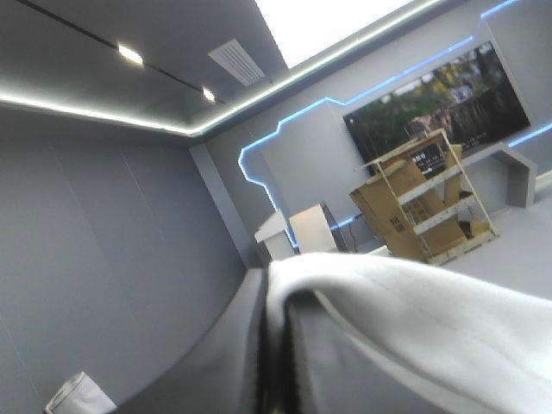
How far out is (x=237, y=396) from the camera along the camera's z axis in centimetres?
6.2

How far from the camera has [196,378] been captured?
6.7 cm

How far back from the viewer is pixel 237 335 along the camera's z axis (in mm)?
81

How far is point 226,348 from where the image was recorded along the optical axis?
0.08 meters

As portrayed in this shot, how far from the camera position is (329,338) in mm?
81

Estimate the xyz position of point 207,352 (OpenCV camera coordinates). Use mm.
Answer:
(-12, 30, 76)

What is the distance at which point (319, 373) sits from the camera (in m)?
0.07

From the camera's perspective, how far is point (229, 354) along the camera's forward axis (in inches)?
2.96

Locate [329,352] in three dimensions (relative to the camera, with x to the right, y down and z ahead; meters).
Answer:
(0.010, 0.030, 0.076)

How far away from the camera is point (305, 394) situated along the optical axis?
2.46 inches

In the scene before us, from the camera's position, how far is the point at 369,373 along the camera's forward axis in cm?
6.9
